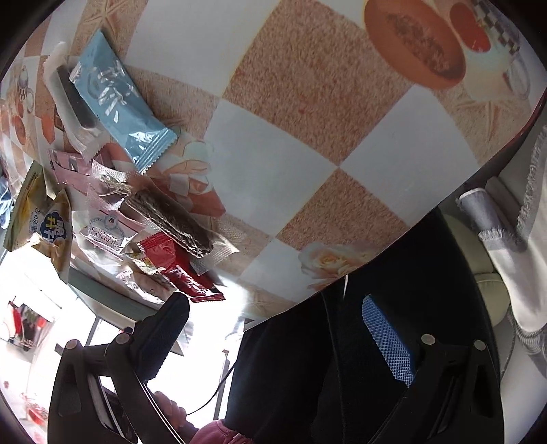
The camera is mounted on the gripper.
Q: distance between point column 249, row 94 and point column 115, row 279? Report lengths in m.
around 0.312 m
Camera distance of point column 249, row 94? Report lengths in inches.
around 2.8 in
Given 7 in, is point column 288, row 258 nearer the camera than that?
yes
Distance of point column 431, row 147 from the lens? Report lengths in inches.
around 2.7 in
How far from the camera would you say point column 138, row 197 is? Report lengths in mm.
around 105 mm
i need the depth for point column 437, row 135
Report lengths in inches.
around 2.6 in
